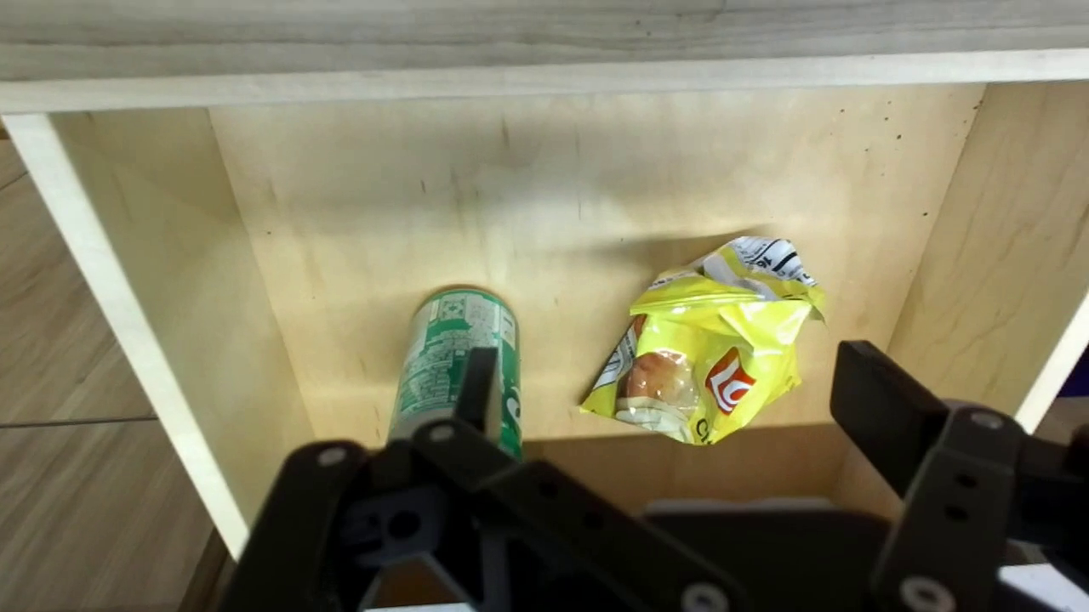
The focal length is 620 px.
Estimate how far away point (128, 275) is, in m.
0.231
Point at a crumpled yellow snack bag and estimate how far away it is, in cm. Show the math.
Location: (722, 348)
Opposite edges: (667, 436), (770, 238)
Size in the image = √((770 - 667)² + (436 - 238)²) = 223 px
True size ≈ 10.7 cm
Distance from the camera = focal length × true size / size in the image = 620 × 10.7 / 223 = 29.7 cm
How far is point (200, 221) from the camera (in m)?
0.274
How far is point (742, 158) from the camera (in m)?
0.288
